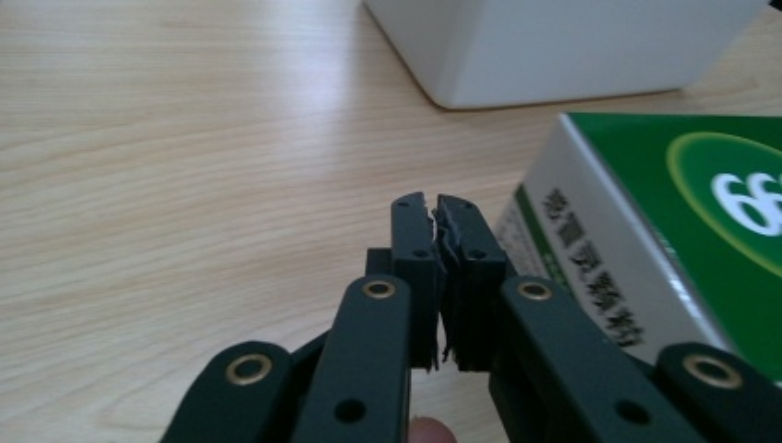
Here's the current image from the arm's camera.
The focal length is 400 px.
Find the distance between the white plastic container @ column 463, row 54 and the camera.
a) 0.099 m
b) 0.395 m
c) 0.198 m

c) 0.198 m

